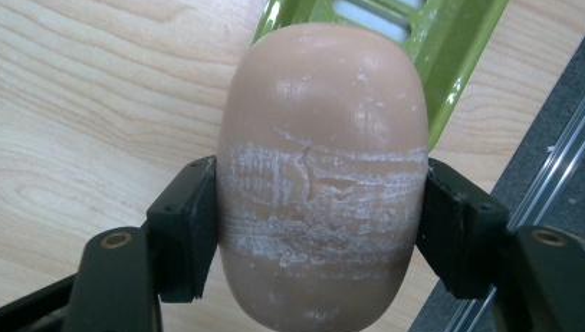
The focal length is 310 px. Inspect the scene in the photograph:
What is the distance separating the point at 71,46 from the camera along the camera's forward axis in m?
0.158

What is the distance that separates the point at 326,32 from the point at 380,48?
0.042ft

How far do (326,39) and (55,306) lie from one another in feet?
0.261

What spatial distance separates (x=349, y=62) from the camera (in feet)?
0.225

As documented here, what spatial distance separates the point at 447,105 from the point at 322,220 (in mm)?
106

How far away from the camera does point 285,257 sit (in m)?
0.077

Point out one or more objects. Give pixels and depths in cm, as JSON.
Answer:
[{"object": "tan oval soap bar", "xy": [322, 183], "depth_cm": 7.2}, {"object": "green soap dish", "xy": [414, 39], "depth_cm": 15.9}]

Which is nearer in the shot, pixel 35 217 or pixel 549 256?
pixel 549 256

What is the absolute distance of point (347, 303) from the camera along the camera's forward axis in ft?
0.257

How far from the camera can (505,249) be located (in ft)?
0.224

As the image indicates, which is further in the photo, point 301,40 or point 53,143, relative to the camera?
point 53,143

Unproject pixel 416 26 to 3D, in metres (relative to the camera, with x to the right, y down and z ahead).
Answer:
(0.063, -0.071, 0.157)

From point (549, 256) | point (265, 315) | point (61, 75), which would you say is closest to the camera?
point (549, 256)

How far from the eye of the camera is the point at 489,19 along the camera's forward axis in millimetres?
136

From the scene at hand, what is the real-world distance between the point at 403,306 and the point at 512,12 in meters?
0.183

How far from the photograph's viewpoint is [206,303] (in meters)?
0.198

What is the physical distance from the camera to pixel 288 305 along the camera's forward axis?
0.079m

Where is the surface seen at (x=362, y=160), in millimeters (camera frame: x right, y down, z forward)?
(16, -1, 71)
